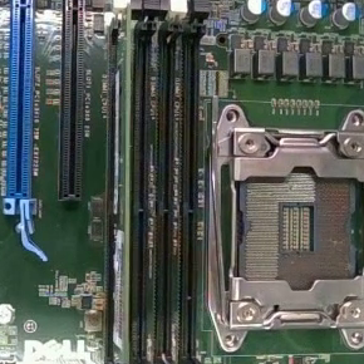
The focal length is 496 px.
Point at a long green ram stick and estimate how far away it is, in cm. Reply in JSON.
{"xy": [116, 192], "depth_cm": 20.2}
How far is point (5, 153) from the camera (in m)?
0.201
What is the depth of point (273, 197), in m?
0.208
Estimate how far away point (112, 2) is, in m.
0.205
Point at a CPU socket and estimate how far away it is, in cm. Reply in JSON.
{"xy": [300, 230], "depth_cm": 20.9}
